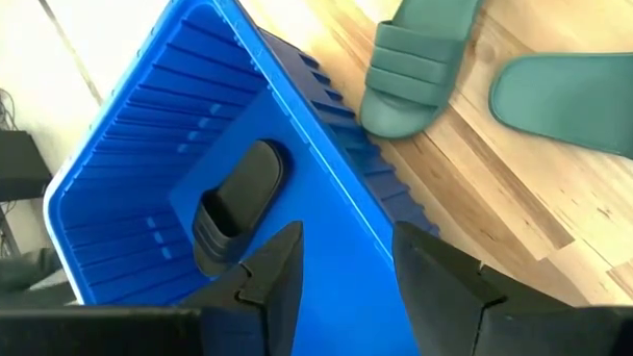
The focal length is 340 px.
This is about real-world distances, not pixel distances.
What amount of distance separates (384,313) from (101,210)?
460 mm

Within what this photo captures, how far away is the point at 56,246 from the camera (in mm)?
475

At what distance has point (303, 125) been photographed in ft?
0.93

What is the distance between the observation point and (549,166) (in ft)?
1.17

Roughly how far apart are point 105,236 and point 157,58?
308 millimetres

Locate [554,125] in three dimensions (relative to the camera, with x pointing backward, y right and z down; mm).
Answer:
(-332, 240, -53)

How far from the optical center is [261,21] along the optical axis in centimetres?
54.5

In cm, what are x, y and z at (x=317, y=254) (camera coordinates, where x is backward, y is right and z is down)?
(-51.2, 0.1, 11.6)

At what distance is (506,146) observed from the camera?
1.231 feet

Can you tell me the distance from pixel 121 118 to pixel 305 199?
0.27m

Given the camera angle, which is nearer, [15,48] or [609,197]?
[609,197]

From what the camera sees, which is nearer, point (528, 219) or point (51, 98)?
point (528, 219)

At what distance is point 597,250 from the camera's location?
1.109 ft

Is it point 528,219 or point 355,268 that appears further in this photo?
point 355,268

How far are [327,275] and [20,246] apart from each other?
3418 millimetres

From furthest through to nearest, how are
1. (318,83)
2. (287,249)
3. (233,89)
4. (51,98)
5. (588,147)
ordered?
(51,98), (233,89), (318,83), (588,147), (287,249)

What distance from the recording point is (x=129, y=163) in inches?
19.88

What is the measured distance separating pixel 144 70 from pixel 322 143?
0.25 m

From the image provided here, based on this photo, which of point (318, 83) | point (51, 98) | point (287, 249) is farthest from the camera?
point (51, 98)

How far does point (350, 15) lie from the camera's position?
0.46 metres

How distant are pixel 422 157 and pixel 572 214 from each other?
0.560 feet

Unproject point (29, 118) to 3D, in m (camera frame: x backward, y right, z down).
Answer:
(-2.813, -2.369, -0.494)

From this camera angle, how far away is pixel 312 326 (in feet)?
1.72
